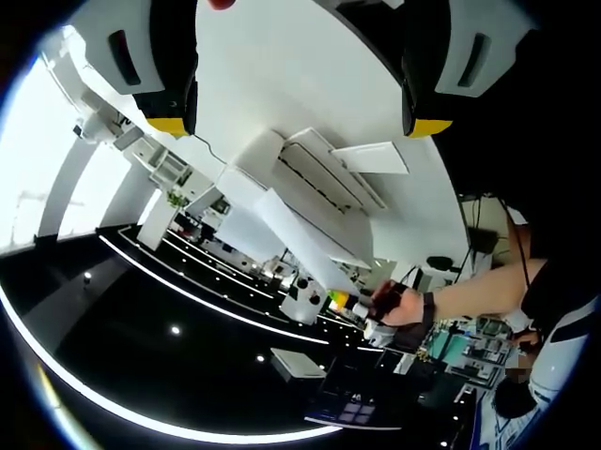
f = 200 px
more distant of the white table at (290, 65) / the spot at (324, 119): spot at (324, 119)
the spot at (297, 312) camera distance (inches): 187.2
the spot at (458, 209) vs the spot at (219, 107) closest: spot at (458, 209)
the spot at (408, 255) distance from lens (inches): 26.8
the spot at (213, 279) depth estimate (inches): 187.3
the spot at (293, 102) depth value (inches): 12.0
